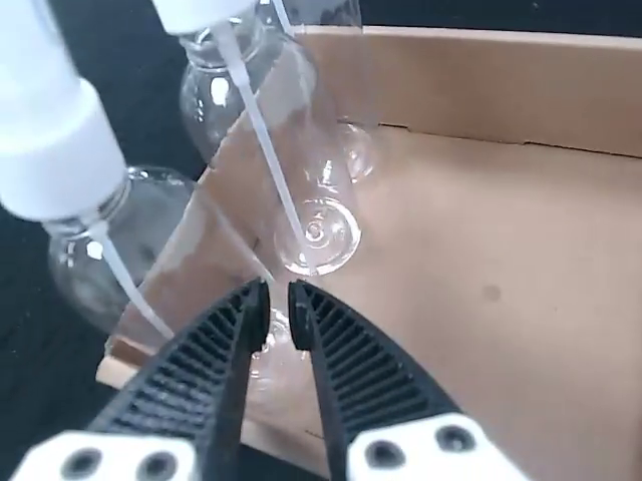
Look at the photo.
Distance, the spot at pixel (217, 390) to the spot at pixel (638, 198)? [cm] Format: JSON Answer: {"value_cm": 17.4}
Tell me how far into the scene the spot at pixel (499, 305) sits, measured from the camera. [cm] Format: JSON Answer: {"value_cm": 17.0}
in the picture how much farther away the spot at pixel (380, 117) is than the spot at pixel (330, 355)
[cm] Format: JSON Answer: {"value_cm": 12.0}
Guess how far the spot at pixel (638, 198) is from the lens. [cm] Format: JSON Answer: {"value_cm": 17.7}
